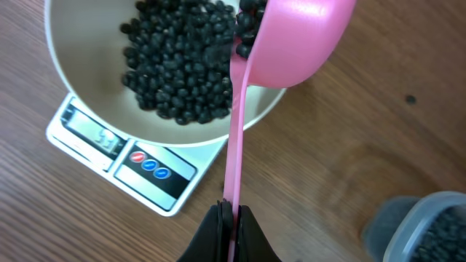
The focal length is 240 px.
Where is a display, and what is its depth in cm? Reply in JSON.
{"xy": [81, 124], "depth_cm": 22.9}
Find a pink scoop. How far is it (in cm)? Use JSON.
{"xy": [303, 25], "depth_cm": 10.2}
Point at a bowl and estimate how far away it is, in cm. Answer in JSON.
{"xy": [88, 42], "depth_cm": 18.0}
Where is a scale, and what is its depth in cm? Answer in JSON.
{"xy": [156, 172], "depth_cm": 23.4}
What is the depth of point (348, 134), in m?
0.270
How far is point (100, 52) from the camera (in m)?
0.193
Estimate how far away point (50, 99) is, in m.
0.245
